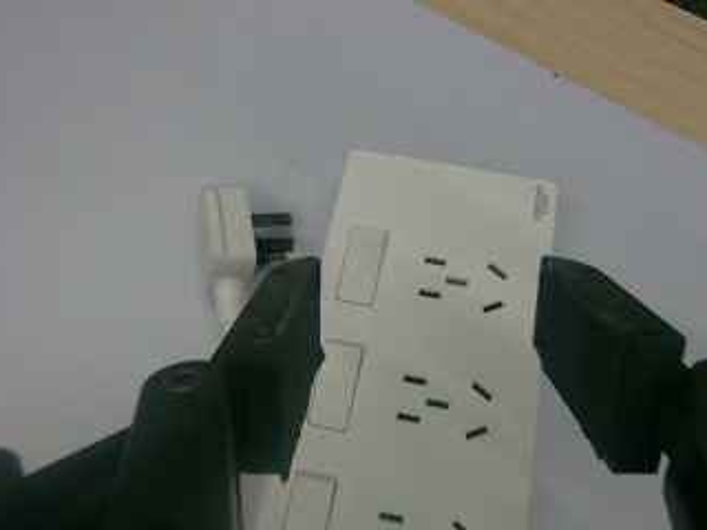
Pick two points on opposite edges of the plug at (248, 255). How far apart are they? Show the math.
True span ≈ 3.2 cm
Edge pixels: (204, 260), (289, 251)
Span in the image = √((289 − 204)² + (260 − 251)²) = 85 px
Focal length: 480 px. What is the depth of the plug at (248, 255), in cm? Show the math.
Depth = focal length × true span ÷ span in the image = 480 × 3.2 ÷ 85 = 18.1 cm
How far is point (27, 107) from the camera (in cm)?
23.1
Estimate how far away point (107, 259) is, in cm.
20.6
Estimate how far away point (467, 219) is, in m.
0.183
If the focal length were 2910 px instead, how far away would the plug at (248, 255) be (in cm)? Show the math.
Depth = focal length × true span ÷ span in the image = 2910 × 3.2 ÷ 85 = 109.6 cm
